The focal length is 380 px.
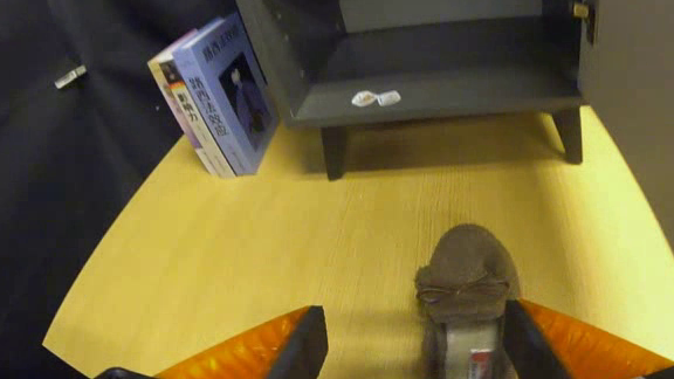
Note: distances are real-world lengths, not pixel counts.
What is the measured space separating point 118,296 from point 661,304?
0.656 meters

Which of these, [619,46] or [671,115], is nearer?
[671,115]

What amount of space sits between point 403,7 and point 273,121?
32.5cm

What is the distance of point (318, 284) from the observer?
40.7 centimetres

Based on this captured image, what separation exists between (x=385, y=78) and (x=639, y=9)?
326 mm

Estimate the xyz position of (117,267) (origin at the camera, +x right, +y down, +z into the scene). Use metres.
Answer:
(-0.355, 0.148, 0.531)

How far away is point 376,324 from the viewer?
34.7 cm

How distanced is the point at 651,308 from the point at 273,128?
63.1 cm

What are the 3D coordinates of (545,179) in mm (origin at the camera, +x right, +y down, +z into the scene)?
(251, -10, 417)

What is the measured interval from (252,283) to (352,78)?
12.70 inches

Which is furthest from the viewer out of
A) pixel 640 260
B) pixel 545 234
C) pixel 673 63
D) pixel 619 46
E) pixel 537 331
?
pixel 545 234

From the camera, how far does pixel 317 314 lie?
0.475ft

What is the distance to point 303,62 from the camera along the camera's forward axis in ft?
1.518

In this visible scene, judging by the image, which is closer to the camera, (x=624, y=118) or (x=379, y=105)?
(x=624, y=118)

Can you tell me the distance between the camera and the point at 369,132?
61.5 centimetres

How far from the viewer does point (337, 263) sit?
0.422m

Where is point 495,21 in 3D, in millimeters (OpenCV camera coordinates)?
(256, -321, 541)

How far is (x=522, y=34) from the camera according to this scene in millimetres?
479

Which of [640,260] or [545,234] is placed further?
[545,234]

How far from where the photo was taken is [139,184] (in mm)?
1001

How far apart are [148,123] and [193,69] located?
559 mm

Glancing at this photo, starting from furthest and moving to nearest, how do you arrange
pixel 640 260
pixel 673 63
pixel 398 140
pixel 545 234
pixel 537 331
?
pixel 398 140, pixel 545 234, pixel 640 260, pixel 673 63, pixel 537 331

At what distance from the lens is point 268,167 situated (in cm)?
62.1
